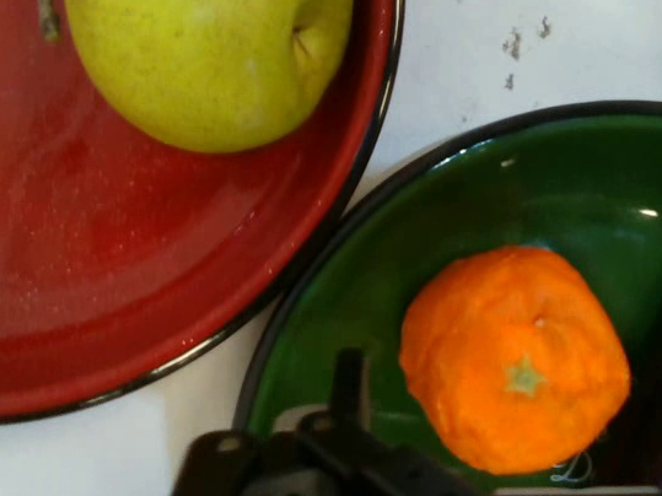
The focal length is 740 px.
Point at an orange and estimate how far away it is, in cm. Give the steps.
Position in the image: (515, 359)
Edges: (450, 264), (575, 456)
Size in pixels = √((575 − 450)² + (456 − 264)²) = 229 px
Actual size ≈ 6.1 cm
Depth = focal length × actual size ÷ size in pixels = 740 × 6.1 ÷ 229 = 19.7 cm
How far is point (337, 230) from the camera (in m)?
0.211
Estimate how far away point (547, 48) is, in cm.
24.3
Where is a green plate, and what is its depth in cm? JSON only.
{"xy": [358, 302], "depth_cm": 22.9}
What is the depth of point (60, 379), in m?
0.211
